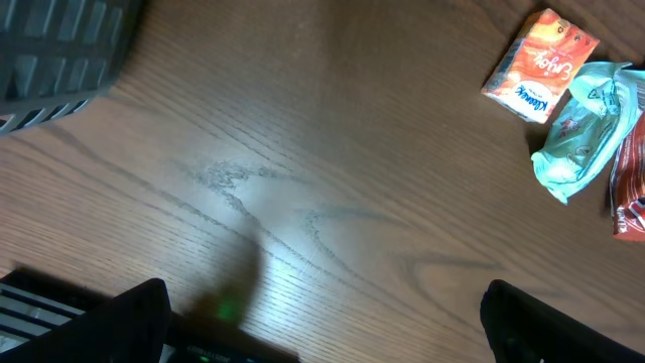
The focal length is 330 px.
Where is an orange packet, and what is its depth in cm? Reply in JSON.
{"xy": [551, 48], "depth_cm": 25.2}
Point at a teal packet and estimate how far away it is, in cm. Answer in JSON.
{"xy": [597, 120], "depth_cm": 26.9}
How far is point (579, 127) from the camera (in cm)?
27.9
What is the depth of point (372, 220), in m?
0.320
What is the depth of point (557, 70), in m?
0.255
